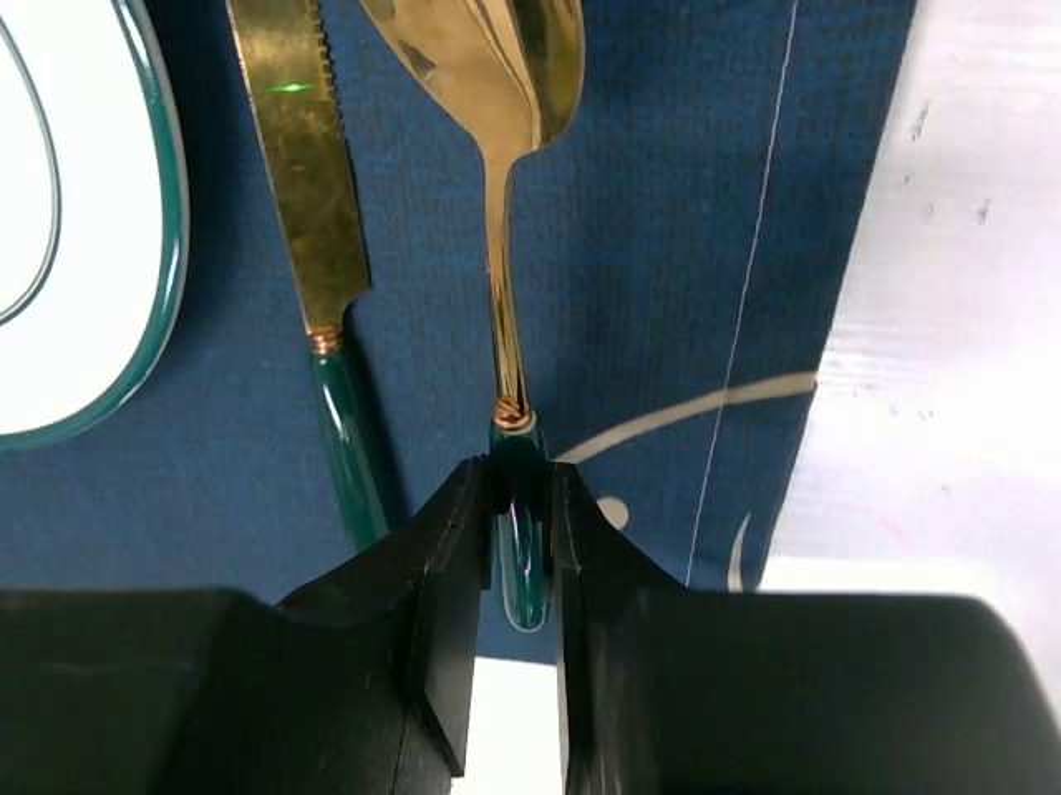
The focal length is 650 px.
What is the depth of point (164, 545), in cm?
20.7
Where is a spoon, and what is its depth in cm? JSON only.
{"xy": [503, 62], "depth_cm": 8.6}
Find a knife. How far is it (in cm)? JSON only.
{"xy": [285, 62], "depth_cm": 12.3}
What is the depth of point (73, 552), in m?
0.214
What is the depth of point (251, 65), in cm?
12.2
